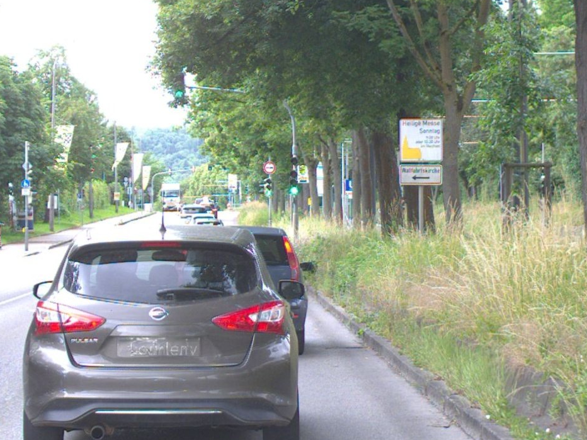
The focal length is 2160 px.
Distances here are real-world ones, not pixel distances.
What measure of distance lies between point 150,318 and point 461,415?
481 cm

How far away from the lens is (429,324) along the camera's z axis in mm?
22614

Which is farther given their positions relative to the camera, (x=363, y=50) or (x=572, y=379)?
(x=363, y=50)

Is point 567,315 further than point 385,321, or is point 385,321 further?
point 385,321

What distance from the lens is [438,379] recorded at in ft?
63.8

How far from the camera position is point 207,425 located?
42.1 feet

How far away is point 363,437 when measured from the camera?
15493 mm

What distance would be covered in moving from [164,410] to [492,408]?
385cm

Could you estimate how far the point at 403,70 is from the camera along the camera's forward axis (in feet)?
150

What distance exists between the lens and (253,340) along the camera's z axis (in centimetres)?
1300

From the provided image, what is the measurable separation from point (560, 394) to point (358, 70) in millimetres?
35241

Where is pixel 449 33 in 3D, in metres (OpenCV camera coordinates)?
(3.01, -3.58, 41.75)

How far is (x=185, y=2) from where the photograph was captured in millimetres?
47616

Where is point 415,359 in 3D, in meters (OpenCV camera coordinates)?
(1.25, 1.42, 22.08)

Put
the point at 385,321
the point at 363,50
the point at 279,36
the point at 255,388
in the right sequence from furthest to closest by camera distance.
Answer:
the point at 279,36
the point at 363,50
the point at 385,321
the point at 255,388

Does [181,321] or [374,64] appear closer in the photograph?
[181,321]

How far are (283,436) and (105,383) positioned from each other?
1.13 meters

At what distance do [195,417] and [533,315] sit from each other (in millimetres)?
5135

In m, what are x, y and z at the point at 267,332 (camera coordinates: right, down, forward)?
(-0.15, 0.68, 13.03)

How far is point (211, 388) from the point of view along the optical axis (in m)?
12.9

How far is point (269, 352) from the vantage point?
1301 cm

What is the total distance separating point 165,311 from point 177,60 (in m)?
33.4

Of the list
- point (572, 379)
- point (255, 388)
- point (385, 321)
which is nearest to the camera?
point (255, 388)
